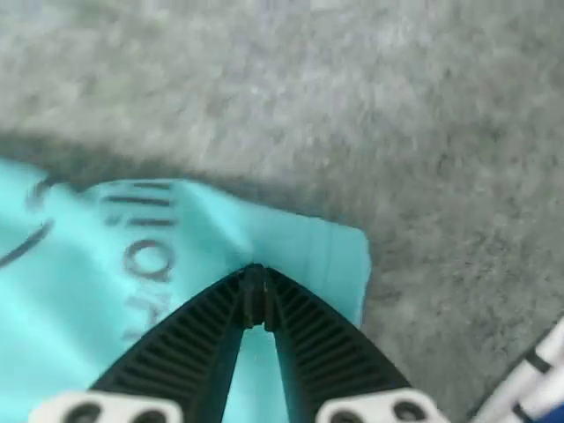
What's the as-the-crow-flies distance from point (508, 325) to point (240, 116) (millimetres)? A rough figure will do. Answer in JSON. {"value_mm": 120}
Is it point (396, 150) or point (496, 407) that's farther from the camera? Answer in JSON. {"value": "point (496, 407)"}
Given point (503, 405) and point (220, 342), return the one farther from the camera. Answer in JSON. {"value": "point (503, 405)"}
Measure point (396, 150) to point (503, 405), straight line. Measure in millimetres. A rough figure will do. Answer in JSON. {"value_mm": 103}
Quick one: depth of point (240, 116) (millimetres)? A rough figure will do. Answer in JSON. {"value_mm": 120}
What's the length of the vector from point (220, 342) to point (379, 167) (millimetres)? A rough figure will do. Answer in JSON. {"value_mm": 71}
camera to point (508, 325) distance pls
Measure in millimetres. A rough figure will do. Answer in JSON. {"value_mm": 145}
